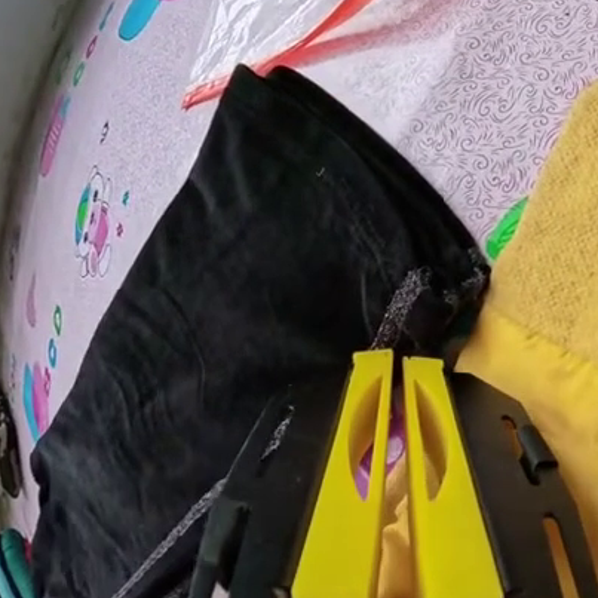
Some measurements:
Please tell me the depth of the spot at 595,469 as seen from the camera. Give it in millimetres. 105 millimetres
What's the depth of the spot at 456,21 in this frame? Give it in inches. 8.4 inches
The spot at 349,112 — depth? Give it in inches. 10.2 inches
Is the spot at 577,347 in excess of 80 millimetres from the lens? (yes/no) yes
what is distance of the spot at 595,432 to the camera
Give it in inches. 4.4 inches
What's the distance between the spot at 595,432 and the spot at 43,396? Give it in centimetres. 89.6 centimetres
